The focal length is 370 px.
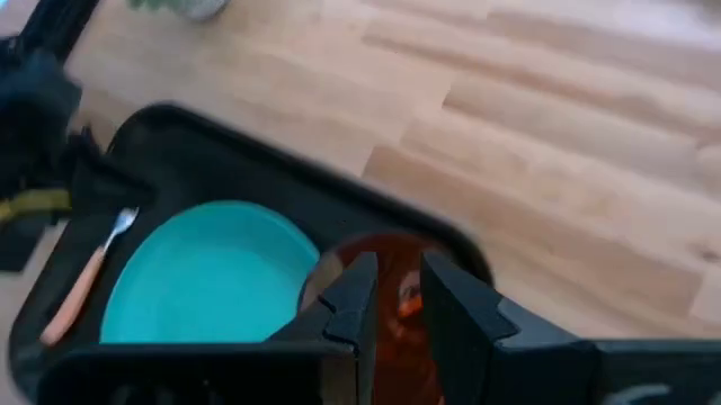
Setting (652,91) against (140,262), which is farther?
(140,262)

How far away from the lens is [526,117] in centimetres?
33.5

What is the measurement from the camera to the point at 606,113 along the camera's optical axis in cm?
31.8

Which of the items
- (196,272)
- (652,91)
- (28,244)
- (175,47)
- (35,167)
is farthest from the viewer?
(175,47)

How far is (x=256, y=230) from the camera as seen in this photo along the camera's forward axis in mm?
361

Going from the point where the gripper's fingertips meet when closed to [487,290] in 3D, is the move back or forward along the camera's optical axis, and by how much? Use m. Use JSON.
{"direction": "back", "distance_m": 0.030}

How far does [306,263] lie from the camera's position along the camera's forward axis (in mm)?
334

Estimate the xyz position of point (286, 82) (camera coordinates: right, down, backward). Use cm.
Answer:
(-9.0, -13.5, -40.8)

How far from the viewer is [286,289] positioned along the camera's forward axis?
35.4cm

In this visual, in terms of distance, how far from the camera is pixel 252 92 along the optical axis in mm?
417

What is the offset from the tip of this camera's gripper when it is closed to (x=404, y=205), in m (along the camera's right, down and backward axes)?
(0.023, -0.017, -0.219)

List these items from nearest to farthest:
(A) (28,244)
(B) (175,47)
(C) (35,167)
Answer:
(A) (28,244) → (C) (35,167) → (B) (175,47)

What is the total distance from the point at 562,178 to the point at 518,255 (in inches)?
3.07

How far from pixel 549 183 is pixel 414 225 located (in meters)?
0.123

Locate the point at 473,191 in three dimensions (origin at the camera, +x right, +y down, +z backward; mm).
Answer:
(97, -11, -334)

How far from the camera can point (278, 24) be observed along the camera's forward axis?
0.426 meters

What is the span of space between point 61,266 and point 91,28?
1.082 feet

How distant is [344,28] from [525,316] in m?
0.401

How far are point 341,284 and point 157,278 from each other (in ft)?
1.250

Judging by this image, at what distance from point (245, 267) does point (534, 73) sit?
337 millimetres

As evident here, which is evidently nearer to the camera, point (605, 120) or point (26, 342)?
point (605, 120)

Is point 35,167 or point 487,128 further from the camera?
point 487,128

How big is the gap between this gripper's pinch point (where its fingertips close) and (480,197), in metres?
0.242

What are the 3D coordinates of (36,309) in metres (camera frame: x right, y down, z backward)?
(-0.375, 0.121, -0.412)

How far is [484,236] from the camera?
32.4 centimetres

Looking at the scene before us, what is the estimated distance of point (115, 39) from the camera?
490 millimetres

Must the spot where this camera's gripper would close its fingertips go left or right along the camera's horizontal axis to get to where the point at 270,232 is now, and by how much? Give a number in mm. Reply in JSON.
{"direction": "left", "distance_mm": 103}
